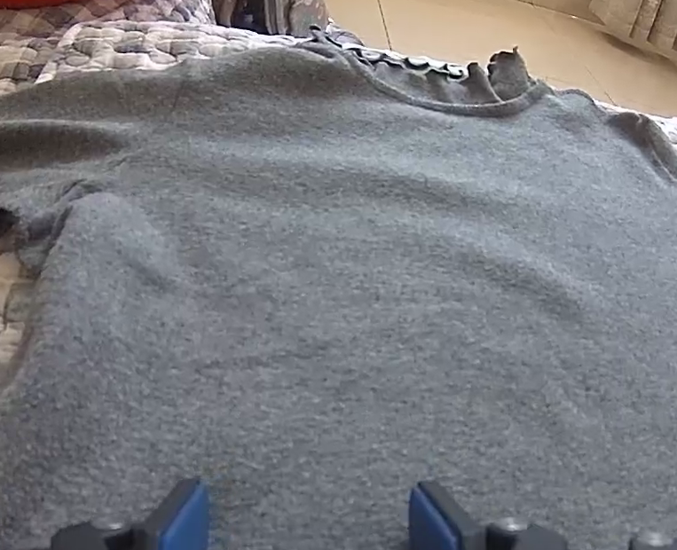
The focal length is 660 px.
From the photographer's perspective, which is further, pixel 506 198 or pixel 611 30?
pixel 611 30

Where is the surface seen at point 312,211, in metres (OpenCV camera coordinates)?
(-0.010, -0.025, 0.262)

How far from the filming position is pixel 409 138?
1.063 ft

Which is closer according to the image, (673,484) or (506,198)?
(673,484)

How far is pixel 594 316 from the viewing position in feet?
0.790

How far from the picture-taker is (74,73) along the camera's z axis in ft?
1.076

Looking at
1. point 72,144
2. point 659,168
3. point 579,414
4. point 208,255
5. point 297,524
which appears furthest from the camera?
point 659,168

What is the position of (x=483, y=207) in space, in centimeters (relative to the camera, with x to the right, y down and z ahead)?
(6.3, -3.0, 28.4)

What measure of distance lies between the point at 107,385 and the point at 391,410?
0.082m

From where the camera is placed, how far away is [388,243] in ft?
0.829

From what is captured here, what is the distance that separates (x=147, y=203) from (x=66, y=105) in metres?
0.088

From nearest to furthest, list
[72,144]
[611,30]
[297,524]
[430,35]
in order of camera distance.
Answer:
[297,524] → [72,144] → [430,35] → [611,30]

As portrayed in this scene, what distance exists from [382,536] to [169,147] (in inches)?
7.22

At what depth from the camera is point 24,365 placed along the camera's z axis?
159mm

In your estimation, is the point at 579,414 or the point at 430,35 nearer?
the point at 579,414

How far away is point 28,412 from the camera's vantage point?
0.499 ft

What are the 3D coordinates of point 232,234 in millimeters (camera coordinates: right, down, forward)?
(-39, -15, 242)

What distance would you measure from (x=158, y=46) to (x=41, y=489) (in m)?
0.278

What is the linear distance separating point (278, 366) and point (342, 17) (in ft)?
5.300

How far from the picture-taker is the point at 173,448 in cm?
17.0

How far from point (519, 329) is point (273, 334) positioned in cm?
8.7

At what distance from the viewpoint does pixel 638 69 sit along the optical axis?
6.216 ft

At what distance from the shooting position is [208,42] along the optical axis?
36.5 cm
